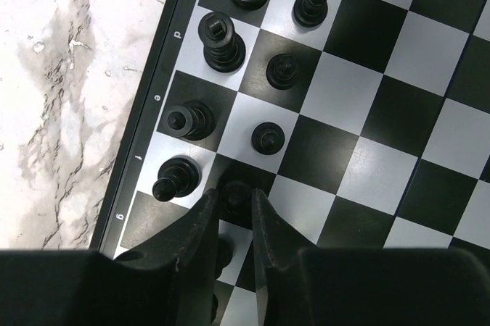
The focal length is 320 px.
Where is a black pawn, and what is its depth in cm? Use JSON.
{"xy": [310, 9], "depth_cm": 13.6}
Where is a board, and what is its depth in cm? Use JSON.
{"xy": [411, 166], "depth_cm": 15.6}
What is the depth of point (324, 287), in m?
0.03
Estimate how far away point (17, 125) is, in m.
0.17
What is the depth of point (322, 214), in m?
0.16
